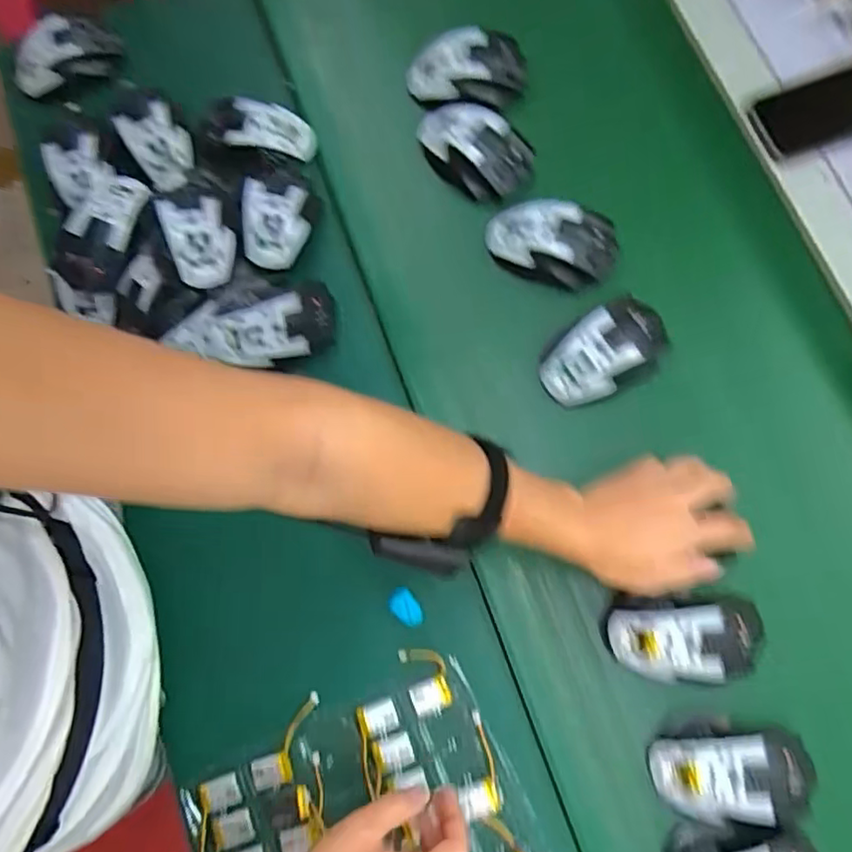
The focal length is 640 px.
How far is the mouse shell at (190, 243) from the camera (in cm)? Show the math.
Opposite edges: (169, 198), (202, 290)
Actual size ~ 8.8 cm
Size in the image = sqrt((202 - 169)**2 + (290 - 198)**2) = 98 px
Depth = focal length * actual size / size in the image = 640 * 8.8 / 98 = 57.5 cm
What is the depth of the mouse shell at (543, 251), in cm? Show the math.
Opposite edges: (487, 222), (616, 259)
Actual size ~ 12.7 cm
Size in the image = sqrt((616 - 487)**2 + (259 - 222)**2) = 134 px
Depth = focal length * actual size / size in the image = 640 * 12.7 / 134 = 60.7 cm
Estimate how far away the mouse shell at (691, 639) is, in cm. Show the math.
Opposite edges: (602, 638), (763, 638)
Actual size ~ 12.5 cm
Size in the image = 763 - 602 = 161 px
Depth = focal length * actual size / size in the image = 640 * 12.5 / 161 = 49.7 cm
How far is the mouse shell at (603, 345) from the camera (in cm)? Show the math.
Opposite edges: (546, 392), (658, 313)
Actual size ~ 12.3 cm
Size in the image = sqrt((658 - 546)**2 + (392 - 313)**2) = 137 px
Depth = focal length * actual size / size in the image = 640 * 12.3 / 137 = 57.5 cm
